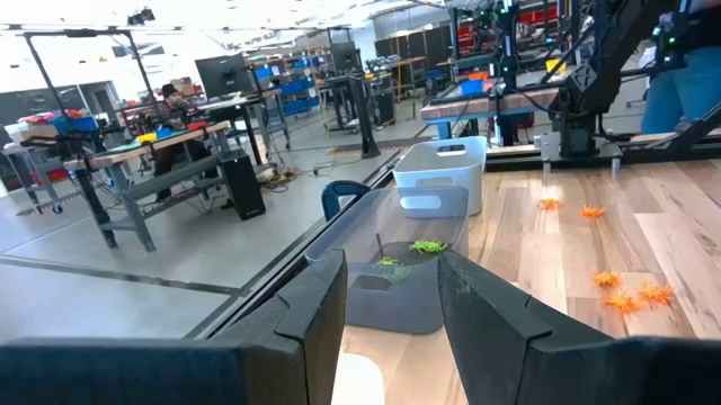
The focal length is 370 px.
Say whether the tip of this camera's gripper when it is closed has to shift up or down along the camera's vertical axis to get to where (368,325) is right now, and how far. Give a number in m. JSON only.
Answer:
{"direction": "down", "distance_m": 0.102}

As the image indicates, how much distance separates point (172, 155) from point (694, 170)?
3636mm

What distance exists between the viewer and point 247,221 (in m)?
3.384

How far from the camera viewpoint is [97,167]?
286.0 centimetres

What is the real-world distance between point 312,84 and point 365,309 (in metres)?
5.209

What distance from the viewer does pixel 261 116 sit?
14.634 feet

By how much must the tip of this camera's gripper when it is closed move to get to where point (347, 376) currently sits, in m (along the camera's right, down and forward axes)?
(-0.024, 0.129, 0.207)

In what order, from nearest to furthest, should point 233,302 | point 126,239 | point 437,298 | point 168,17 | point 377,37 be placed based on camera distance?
point 437,298, point 233,302, point 126,239, point 168,17, point 377,37

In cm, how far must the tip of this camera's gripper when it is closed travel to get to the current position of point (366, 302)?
25.4

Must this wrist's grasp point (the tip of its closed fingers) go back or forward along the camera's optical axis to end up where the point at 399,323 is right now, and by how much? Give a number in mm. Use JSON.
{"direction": "forward", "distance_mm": 240}

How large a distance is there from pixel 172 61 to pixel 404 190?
4862 mm

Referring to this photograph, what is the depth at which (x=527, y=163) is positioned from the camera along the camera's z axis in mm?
697

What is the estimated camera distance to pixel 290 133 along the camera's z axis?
18.956 ft

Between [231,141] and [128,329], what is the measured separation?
302.0 centimetres

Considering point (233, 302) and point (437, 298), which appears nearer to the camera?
point (437, 298)

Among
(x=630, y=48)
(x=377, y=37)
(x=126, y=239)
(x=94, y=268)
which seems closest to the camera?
(x=630, y=48)

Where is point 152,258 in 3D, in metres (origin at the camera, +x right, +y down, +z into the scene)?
(-1.724, 0.429, 2.968)

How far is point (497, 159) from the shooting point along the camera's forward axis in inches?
29.99

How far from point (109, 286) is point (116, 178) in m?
0.855

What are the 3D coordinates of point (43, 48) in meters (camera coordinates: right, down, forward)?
(-2.773, -1.364, 3.134)

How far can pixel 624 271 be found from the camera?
1.220 feet

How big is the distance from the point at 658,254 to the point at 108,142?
3731 millimetres

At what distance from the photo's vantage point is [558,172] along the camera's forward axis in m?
0.654

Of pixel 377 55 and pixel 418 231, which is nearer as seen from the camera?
pixel 418 231

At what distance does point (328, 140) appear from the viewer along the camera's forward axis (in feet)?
18.262

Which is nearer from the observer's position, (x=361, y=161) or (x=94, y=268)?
(x=94, y=268)

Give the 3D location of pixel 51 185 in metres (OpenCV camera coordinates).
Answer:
(-3.992, -0.267, 4.618)
